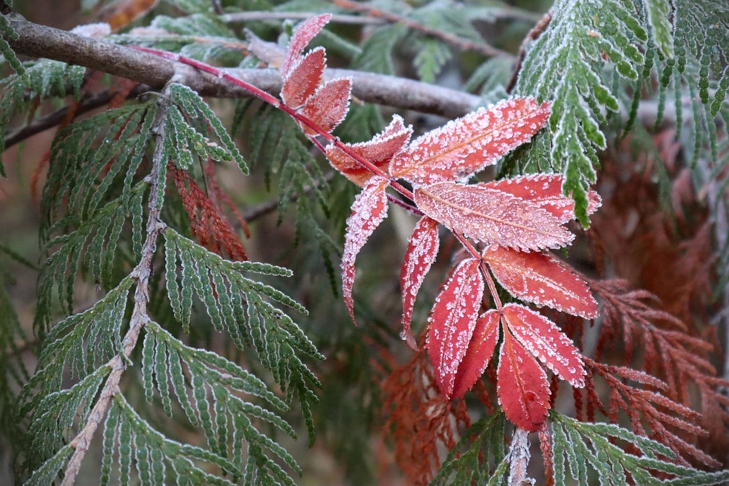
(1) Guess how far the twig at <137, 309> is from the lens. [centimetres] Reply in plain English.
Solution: The z-distance from the camera to the twig at <137, 309> is 15.5cm.
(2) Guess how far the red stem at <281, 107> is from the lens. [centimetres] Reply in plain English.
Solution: The z-distance from the camera to the red stem at <281, 107> is 16.9cm.
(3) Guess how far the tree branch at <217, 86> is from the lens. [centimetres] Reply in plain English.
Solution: The z-distance from the camera to the tree branch at <217, 86> is 18.9cm.
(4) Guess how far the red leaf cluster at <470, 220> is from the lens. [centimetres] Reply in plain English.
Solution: The z-distance from the camera to the red leaf cluster at <470, 220> is 15.4cm.
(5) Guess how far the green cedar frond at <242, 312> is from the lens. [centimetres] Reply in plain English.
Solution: The z-distance from the camera to the green cedar frond at <242, 312> is 16.3cm.
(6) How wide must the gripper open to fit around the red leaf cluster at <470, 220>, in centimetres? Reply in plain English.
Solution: The red leaf cluster at <470, 220> is approximately 5.8cm in width.
